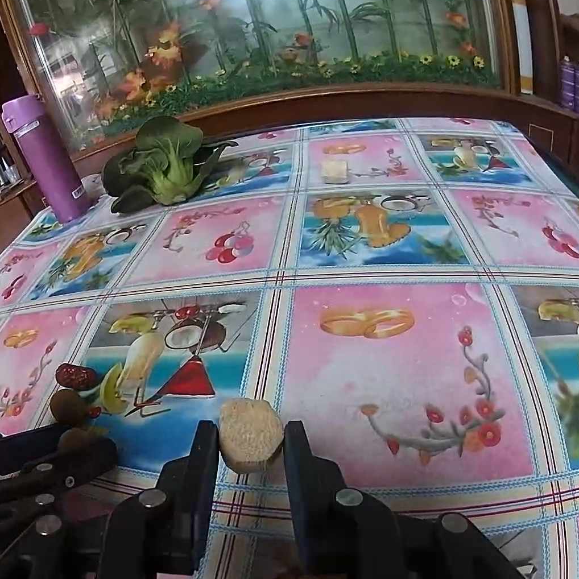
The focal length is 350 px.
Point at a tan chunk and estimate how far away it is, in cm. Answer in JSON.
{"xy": [252, 432], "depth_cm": 11.6}
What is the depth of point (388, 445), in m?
0.141
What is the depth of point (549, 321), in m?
0.156
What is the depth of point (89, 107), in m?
1.092
